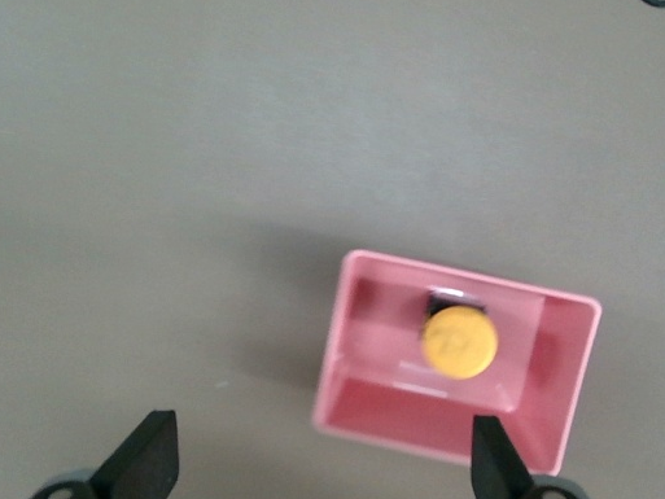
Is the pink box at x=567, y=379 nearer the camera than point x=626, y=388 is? Yes.
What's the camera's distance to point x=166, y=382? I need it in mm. 378 mm, roughly.
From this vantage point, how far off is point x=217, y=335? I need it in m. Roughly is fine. Maybe 0.37 m.
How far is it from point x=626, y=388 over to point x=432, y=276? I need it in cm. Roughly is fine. Somewhere around 16 cm.
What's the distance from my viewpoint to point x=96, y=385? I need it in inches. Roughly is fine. Around 15 in.
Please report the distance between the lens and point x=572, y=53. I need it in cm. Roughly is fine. The depth is 32 cm.
